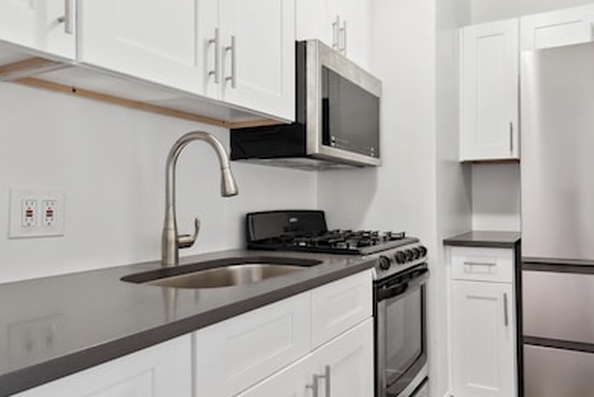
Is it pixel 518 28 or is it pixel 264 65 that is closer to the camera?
pixel 264 65

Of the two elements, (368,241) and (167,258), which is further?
(368,241)

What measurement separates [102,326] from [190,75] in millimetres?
778

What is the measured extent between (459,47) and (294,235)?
4.95 ft

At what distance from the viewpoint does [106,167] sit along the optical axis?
1514 millimetres

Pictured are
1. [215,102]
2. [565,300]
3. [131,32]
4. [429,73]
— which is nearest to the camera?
[131,32]

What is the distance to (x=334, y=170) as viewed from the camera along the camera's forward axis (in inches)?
97.4

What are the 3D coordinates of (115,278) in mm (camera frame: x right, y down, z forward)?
(-488, 221, 1326)

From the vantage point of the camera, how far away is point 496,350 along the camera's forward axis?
7.03 feet

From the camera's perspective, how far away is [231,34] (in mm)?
1484

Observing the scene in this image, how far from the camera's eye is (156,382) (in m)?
0.85

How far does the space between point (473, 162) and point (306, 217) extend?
1.19 metres

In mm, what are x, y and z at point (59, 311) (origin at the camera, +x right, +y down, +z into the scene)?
(-458, 224, 965)

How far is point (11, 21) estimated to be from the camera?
0.97m

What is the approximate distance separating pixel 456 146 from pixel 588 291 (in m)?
1.08

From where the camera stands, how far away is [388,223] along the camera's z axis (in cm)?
231

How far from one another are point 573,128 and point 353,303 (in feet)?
4.26

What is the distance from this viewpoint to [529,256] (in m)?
1.93

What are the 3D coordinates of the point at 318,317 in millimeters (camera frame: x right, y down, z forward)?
(72, 356, 1333)

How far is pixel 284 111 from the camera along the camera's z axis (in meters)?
1.72

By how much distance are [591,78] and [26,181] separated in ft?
7.02

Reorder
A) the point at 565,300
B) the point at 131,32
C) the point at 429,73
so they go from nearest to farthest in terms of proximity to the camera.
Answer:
the point at 131,32
the point at 565,300
the point at 429,73

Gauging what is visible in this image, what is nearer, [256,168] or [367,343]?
[367,343]
